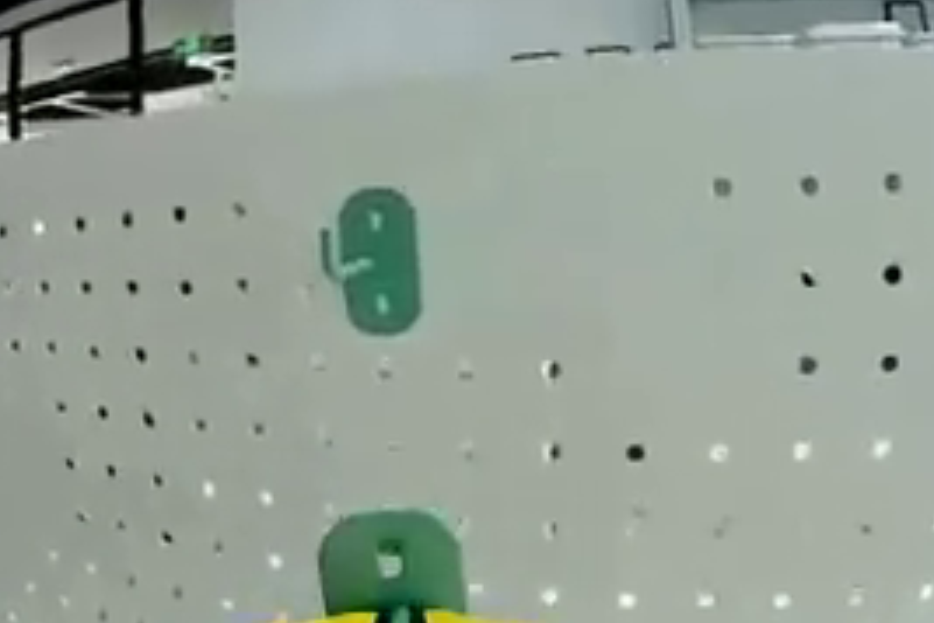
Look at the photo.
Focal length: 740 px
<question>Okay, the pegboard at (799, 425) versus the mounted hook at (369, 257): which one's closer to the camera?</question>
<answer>Going with the pegboard.</answer>
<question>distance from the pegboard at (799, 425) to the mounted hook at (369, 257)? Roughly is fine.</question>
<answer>About 14 cm apart.</answer>
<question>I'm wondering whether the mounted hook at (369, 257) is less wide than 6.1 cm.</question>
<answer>yes</answer>
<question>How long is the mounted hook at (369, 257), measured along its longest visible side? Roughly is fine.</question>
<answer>Looks like 5 cm.</answer>
